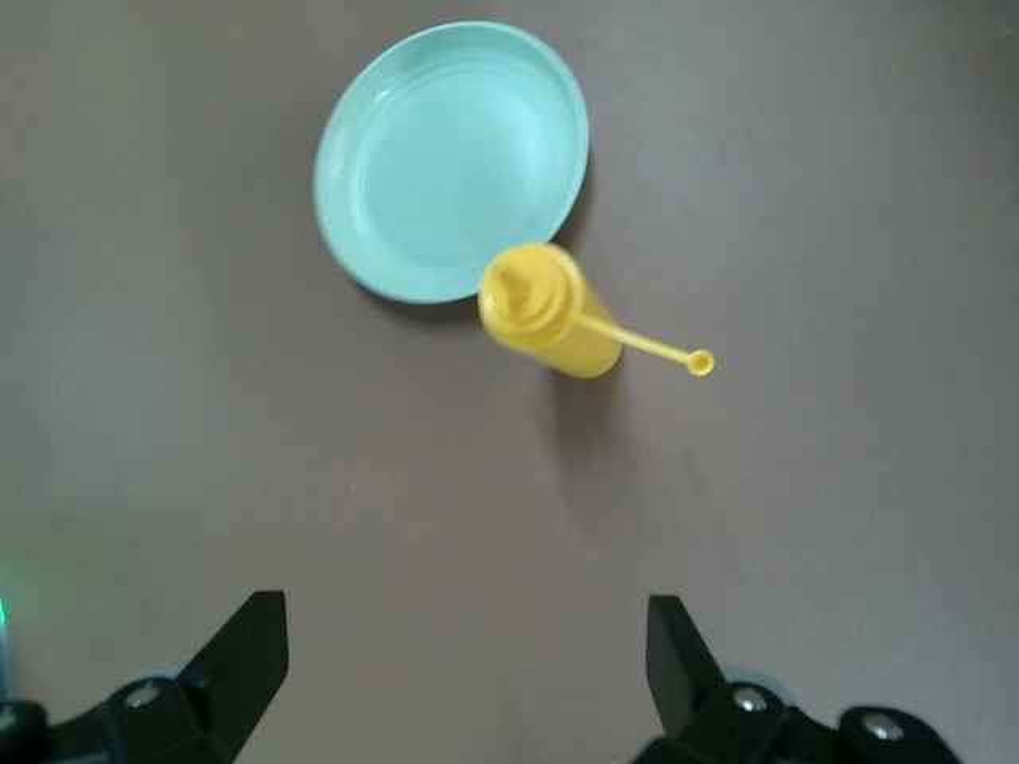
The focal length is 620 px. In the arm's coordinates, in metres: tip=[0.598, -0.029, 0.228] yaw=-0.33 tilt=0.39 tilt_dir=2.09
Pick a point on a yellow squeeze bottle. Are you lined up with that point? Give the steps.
Yellow squeeze bottle: pixel (550, 311)
Going straight down, the gripper lands at: (602, 528)
Gap right in the image: about 0.004 m
Gap up in the image: about 0.101 m
Image right, in the arm's axes = (cos(yaw), sin(yaw)) = (cos(-0.33), sin(-0.33)) = (0.946, -0.324)
Image up, in the arm's axes = (-sin(yaw), cos(yaw)) = (0.324, 0.946)
Move = gap right * image right + gap up * image up = 0.004 * (0.946, -0.324) + 0.101 * (0.324, 0.946) = (0.037, 0.094) m
New position = tip + move = (0.598, -0.029) + (0.037, 0.094) = (0.635, 0.065) m
Length of the move = sqrt(0.037^2 + 0.094^2) = 0.101 m
Lined up (within 0.02 m)? 0.101 >= 0.02, so no
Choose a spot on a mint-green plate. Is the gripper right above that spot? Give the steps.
Mint-green plate: pixel (452, 158)
Going straight down, the gripper lands at: (602, 528)
Gap right in the image: about -0.097 m
Gap up in the image: about 0.256 m
Image right, in the arm's axes = (cos(yaw), sin(yaw)) = (cos(-0.33), sin(-0.33)) = (0.946, -0.324)
Image up, in the arm's axes = (-sin(yaw), cos(yaw)) = (0.324, 0.946)
Move = gap right * image right + gap up * image up = -0.097 * (0.946, -0.324) + 0.256 * (0.324, 0.946) = (-0.009, 0.274) m
New position = tip + move = (0.598, -0.029) + (-0.009, 0.274) = (0.589, 0.245) m
Length of the move = sqrt((-0.009)^2 + 0.274^2) = 0.274 m
Lined up (within 0.02 m)? 0.274 >= 0.02, so no
